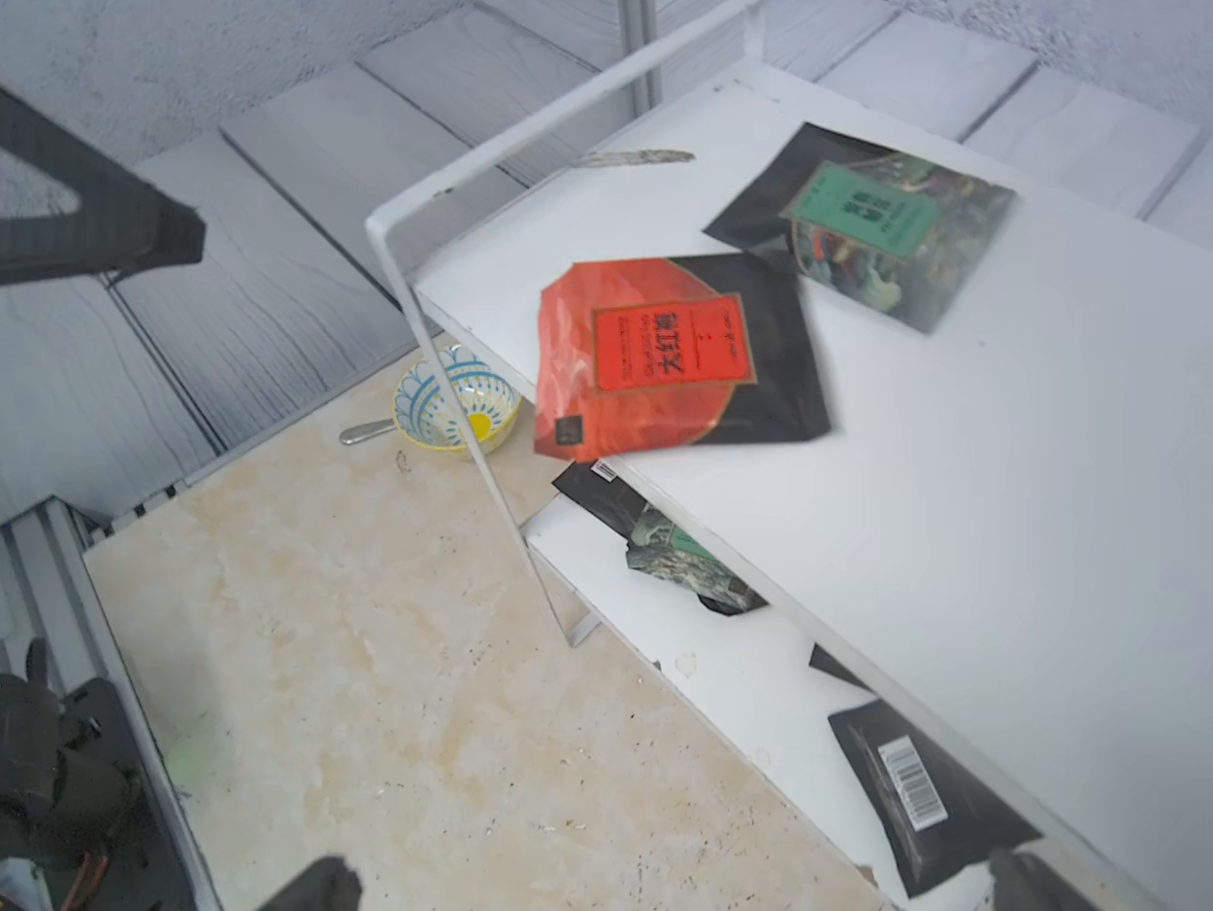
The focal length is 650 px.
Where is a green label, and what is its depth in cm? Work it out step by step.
Pixel: (857, 205)
Opposite edges: (806, 188), (927, 231)
Apparent size = sqrt((927 - 806)**2 + (231 - 188)**2) = 128 px
Actual size ~ 4.7 cm
Depth = focal length * actual size / apparent size = 650 * 4.7 / 128 = 23.9 cm
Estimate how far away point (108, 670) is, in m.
0.52
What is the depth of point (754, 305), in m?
0.22
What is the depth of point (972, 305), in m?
0.22
